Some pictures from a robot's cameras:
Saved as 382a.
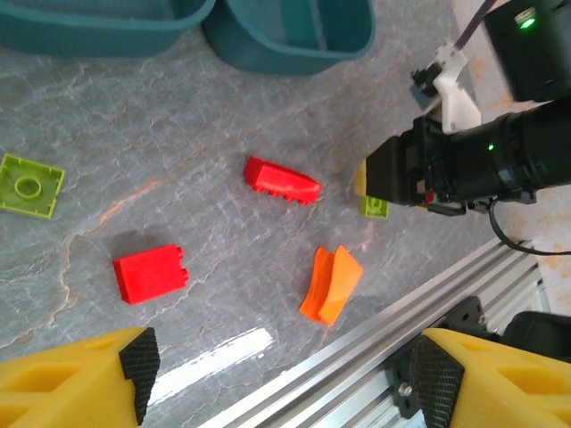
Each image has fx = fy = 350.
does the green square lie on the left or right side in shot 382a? Left
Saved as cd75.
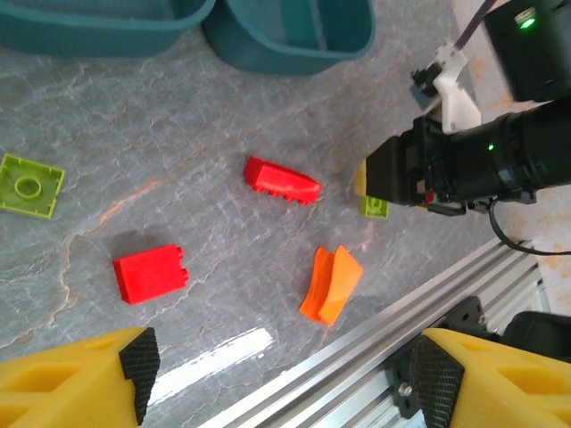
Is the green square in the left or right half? Left
